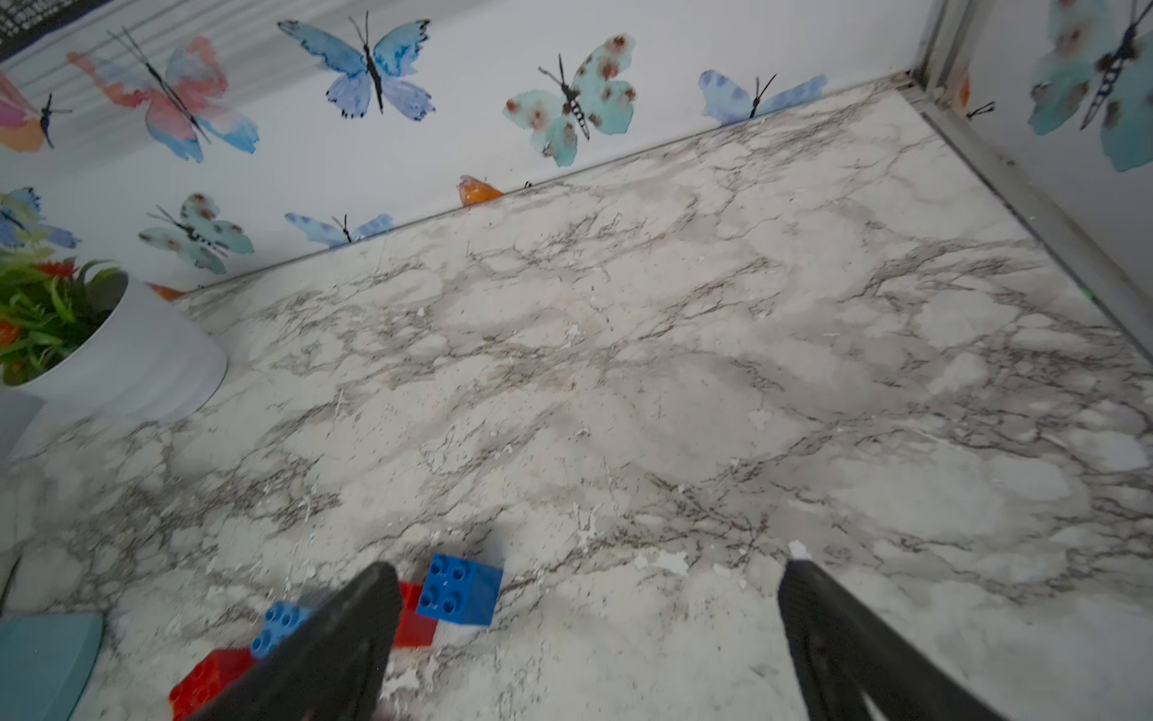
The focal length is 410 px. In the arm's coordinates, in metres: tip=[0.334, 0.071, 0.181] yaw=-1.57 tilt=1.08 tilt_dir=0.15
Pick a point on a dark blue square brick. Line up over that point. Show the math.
Dark blue square brick: at (462, 587)
Spot straight below the gripper: (662, 630)
Offset right in the image ≈ -0.111 m
Offset up in the image ≈ 0.018 m
Image right, in the arm's axes = (cos(yaw), sin(yaw)) = (cos(-1.57), sin(-1.57)) = (0.001, -1.000)
Image up, in the arm's axes = (-sin(yaw), cos(yaw)) = (1.000, 0.001)
Move = offset right * image right + offset up * image up = -0.111 * (0.001, -1.000) + 0.018 * (1.000, 0.001) = (0.018, 0.111) m
New position = tip + move = (0.334, 0.071) + (0.018, 0.111) = (0.352, 0.182) m
Distance to move = sqrt(0.018^2 + 0.111^2) = 0.112 m
Lined up already (within 0.02 m)? 0.112 >= 0.02, so no
